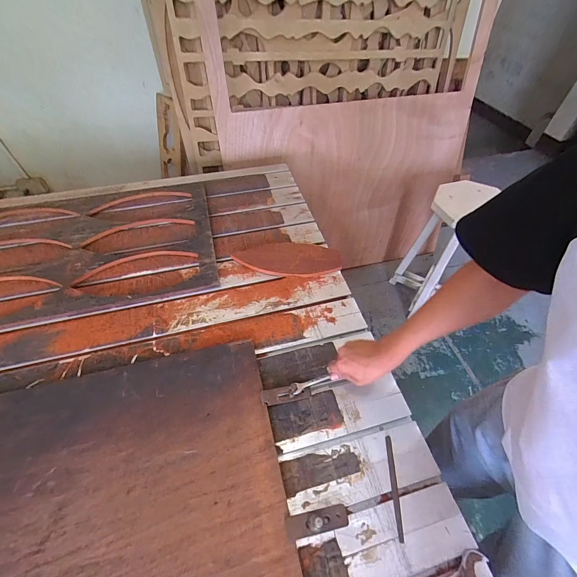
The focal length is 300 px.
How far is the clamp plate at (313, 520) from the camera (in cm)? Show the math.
Endpoints: (286, 529), (348, 514)
Physical size ~ 9.8 cm
Size in the image = sqrt((348 - 286)**2 + (529 - 514)**2) = 64 px
Distance = focal length * physical size / size in the image = 300 * 9.8 / 64 = 45.9 cm
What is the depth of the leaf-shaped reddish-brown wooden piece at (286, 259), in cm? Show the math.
Endpoints: (231, 258), (342, 260)
Physical size ~ 29.8 cm
Size in the image = sqrt((342 - 231)**2 + (260 - 258)**2) = 111 px
Distance = focal length * physical size / size in the image = 300 * 29.8 / 111 = 80.5 cm
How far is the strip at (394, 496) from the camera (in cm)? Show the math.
Endpoints: (387, 435), (401, 543)
Physical size ~ 18.2 cm
Size in the image = sqrt((401 - 387)**2 + (543 - 435)**2) = 109 px
Distance = focal length * physical size / size in the image = 300 * 18.2 / 109 = 50.1 cm
